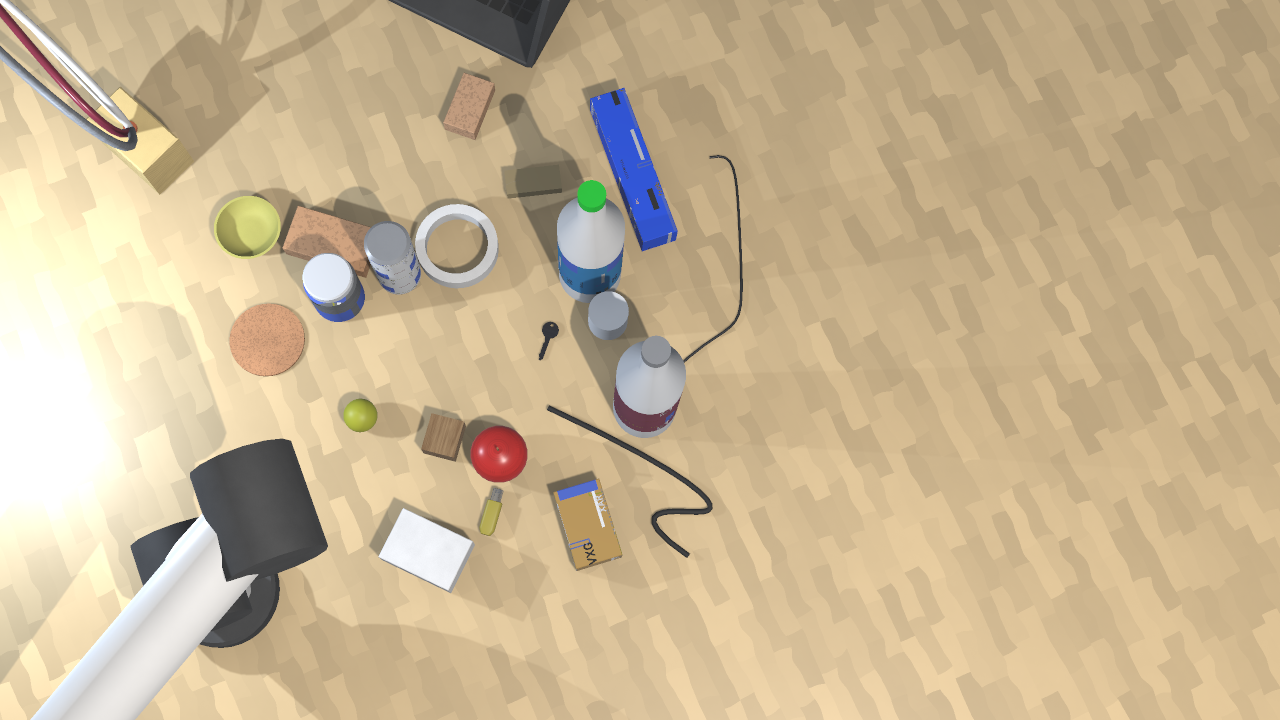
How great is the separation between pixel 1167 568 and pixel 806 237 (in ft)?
1.921

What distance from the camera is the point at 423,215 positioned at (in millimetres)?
1964

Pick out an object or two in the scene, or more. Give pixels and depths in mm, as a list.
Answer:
- bowl (247, 227): 1948 mm

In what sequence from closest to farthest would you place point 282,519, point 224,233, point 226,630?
point 282,519
point 226,630
point 224,233

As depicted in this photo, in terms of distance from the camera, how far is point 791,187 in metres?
1.990

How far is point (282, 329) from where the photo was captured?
1.922 m

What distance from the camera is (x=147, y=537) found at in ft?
5.456

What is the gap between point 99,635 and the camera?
183.8cm

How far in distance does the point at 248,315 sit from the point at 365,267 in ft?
0.500

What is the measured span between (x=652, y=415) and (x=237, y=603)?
1.595 feet

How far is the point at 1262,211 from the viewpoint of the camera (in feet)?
6.582

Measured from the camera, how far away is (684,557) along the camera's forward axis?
188.3 cm

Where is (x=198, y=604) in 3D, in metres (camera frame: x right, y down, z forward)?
(-0.405, 0.224, 1.466)

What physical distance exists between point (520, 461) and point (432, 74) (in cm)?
51.4

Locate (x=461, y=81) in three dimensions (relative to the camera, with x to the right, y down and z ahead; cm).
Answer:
(-22.1, -34.5, 197.8)

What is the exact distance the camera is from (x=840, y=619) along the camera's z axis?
187.4 centimetres

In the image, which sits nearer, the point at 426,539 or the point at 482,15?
the point at 426,539

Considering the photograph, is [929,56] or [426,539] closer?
[426,539]
